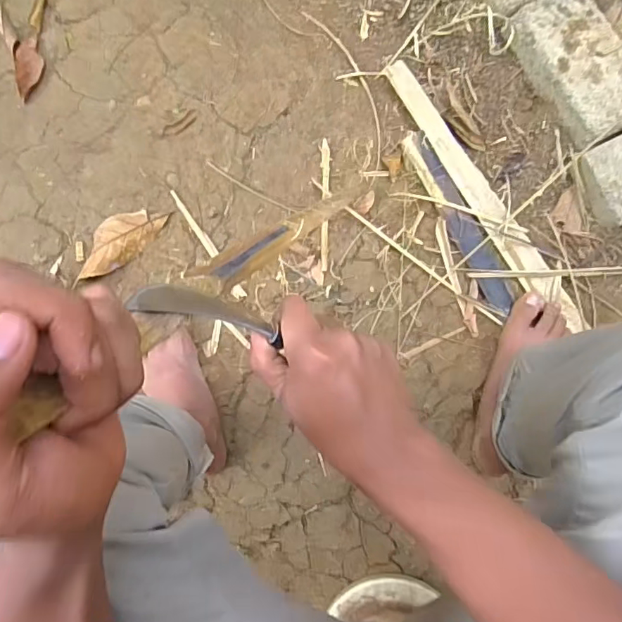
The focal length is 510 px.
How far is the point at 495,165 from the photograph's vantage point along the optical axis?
74.4cm

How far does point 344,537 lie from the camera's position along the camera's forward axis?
0.704 meters

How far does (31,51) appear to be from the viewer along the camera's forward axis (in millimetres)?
826

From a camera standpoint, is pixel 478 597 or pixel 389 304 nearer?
pixel 478 597

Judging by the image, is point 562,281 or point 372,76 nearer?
point 562,281

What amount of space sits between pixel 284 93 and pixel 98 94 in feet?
0.996

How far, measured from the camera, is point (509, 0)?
0.718 metres

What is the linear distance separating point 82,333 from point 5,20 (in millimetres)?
953

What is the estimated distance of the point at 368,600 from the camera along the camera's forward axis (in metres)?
0.685

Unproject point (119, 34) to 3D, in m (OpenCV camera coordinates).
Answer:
(-0.317, -0.455, 0.821)

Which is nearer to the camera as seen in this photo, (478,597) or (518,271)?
(478,597)

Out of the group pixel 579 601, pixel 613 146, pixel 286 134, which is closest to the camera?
pixel 579 601

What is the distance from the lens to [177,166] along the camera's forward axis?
79.2 cm

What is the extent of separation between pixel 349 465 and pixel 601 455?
151mm

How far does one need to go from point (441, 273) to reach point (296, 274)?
0.205m

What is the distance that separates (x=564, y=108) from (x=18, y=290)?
76.2 cm

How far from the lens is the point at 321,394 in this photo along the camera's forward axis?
12.31 inches

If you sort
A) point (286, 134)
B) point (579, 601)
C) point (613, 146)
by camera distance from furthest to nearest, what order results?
point (286, 134), point (613, 146), point (579, 601)

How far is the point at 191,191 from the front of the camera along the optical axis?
0.783 metres

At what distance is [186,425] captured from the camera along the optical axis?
0.514 metres

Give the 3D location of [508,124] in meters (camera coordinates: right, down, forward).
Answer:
(0.281, -0.269, 0.746)

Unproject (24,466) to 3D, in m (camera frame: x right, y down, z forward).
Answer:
(-0.087, 0.047, 0.151)
